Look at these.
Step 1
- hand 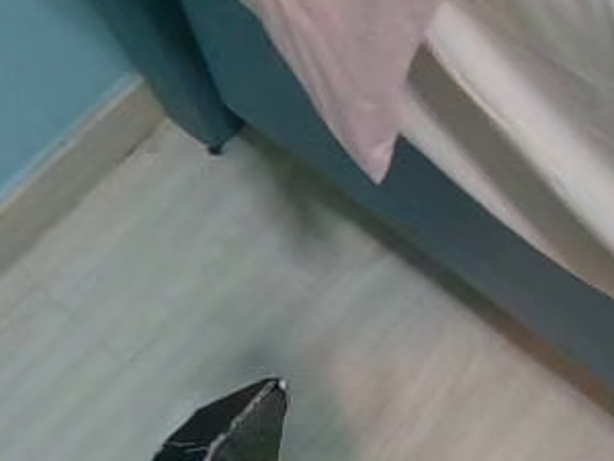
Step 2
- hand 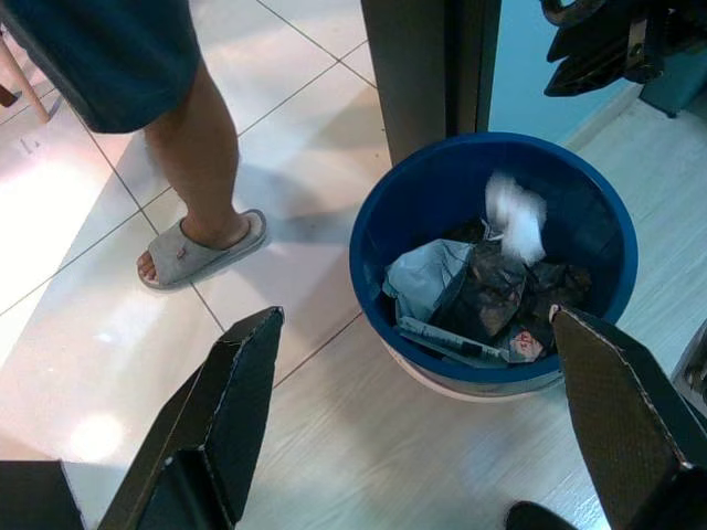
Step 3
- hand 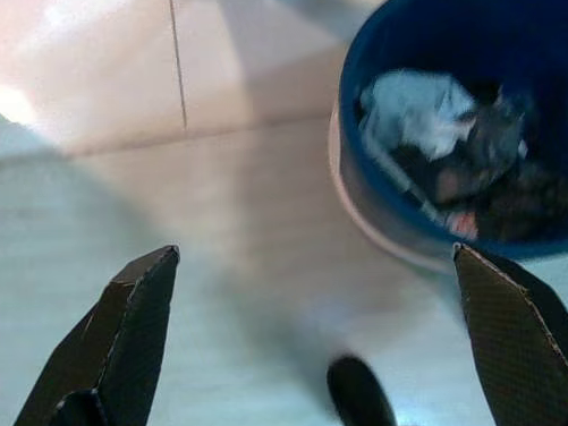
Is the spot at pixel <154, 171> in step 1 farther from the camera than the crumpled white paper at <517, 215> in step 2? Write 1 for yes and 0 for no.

1

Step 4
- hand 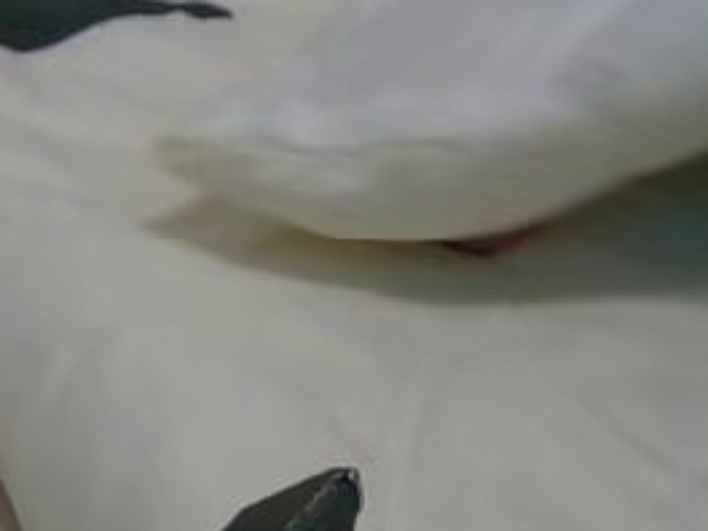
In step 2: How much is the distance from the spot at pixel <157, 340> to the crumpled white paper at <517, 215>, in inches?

Approx. 24.3 in

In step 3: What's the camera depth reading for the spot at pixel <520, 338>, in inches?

Approx. 3.3 in

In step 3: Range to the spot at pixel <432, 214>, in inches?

Approx. 19.7 in

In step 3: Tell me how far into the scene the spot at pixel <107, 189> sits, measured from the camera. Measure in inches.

Approx. 26.0 in

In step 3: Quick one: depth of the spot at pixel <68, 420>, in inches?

Approx. 2.5 in

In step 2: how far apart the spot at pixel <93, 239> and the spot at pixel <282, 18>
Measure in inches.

Approx. 26.6 in

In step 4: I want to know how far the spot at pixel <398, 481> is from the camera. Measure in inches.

Approx. 8.0 in

